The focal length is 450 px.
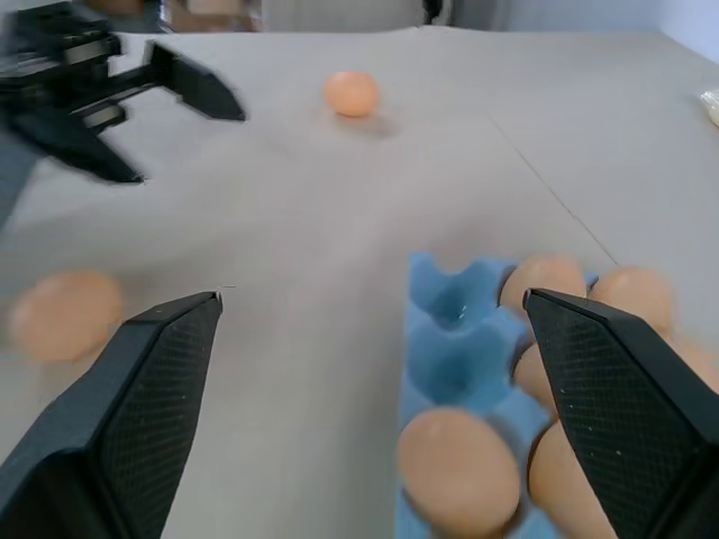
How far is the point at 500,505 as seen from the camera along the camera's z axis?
14.9 cm

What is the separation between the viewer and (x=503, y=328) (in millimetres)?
212

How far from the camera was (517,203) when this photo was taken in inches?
13.44

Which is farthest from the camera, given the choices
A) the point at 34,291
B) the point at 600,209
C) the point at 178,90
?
the point at 600,209

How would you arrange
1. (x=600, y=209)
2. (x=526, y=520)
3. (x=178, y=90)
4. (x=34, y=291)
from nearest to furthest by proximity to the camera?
(x=526, y=520) → (x=34, y=291) → (x=178, y=90) → (x=600, y=209)

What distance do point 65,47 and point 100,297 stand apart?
0.131 metres

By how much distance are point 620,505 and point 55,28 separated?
0.301 m

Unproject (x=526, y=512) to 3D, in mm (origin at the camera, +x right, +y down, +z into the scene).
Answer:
(63, 89, 159)

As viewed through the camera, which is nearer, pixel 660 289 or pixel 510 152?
pixel 660 289

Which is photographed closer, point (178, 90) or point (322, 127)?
point (178, 90)

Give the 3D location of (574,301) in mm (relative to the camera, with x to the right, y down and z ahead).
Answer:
(45, 7, 90)

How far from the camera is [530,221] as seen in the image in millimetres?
327

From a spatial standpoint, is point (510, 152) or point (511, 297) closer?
point (511, 297)

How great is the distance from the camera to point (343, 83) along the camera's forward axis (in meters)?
0.416

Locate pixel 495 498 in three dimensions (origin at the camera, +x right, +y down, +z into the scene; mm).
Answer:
(49, 78, 149)

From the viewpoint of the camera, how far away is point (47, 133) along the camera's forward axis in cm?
21.6

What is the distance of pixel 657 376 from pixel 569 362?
0.84 inches

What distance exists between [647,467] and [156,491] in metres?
0.074

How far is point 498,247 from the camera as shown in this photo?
30.3 centimetres

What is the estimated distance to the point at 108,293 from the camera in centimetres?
22.7

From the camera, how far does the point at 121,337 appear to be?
0.073 metres

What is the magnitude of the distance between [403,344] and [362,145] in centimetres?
21.2

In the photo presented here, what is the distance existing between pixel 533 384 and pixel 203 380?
0.490 feet
